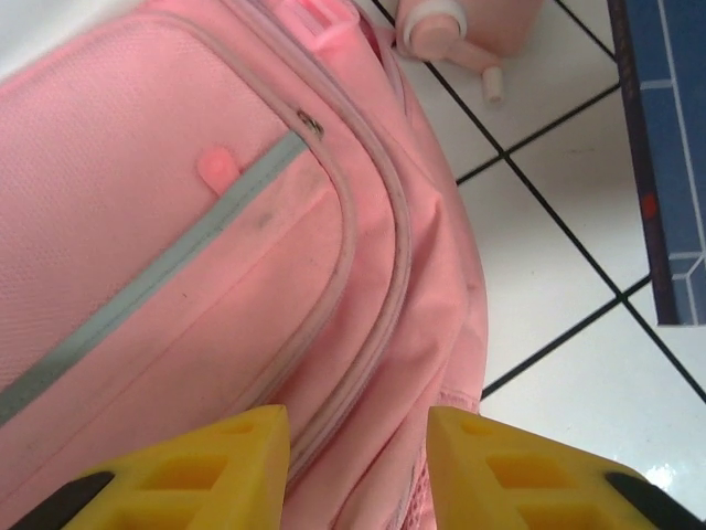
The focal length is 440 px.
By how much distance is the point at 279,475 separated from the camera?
8.7 cm

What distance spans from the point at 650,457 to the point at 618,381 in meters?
0.04

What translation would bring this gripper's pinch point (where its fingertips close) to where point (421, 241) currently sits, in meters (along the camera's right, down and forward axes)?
(0.027, -0.045, 0.082)

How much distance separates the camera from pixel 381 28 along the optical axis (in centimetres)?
27.7

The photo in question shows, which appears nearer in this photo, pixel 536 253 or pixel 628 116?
pixel 628 116

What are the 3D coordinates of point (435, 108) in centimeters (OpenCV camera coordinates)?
(5.1, -9.5, 26.2)

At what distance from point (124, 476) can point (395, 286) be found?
11.3 cm

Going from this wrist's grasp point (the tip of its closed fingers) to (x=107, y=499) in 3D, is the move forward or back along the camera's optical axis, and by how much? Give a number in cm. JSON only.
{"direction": "back", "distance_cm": 3.5}

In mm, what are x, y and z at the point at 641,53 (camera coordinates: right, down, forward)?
(83, -61, 123)

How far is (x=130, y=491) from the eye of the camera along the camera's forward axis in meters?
0.06

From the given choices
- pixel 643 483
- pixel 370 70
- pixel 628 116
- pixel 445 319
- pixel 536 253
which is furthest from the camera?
pixel 536 253

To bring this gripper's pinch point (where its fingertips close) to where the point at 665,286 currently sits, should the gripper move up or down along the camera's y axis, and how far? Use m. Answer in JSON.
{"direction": "up", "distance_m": 0.029}

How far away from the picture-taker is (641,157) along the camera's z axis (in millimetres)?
122

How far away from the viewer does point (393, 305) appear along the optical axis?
0.16 meters

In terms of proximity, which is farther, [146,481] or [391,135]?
[391,135]

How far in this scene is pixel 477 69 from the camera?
0.26 meters

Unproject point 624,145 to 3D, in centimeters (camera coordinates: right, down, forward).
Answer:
(16.0, -7.2, 25.3)

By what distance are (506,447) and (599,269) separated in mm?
195

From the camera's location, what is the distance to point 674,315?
0.372 ft

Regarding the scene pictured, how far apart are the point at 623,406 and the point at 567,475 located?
0.601ft

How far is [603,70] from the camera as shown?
0.877 feet

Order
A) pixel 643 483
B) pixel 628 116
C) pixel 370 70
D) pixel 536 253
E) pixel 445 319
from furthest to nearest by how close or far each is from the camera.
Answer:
pixel 536 253 > pixel 370 70 > pixel 445 319 > pixel 628 116 > pixel 643 483

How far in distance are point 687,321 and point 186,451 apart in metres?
0.12

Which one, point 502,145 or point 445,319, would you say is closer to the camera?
point 445,319

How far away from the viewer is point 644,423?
21.0 cm

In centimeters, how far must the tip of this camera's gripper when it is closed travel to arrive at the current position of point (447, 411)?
2.0

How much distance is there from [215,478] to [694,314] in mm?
120
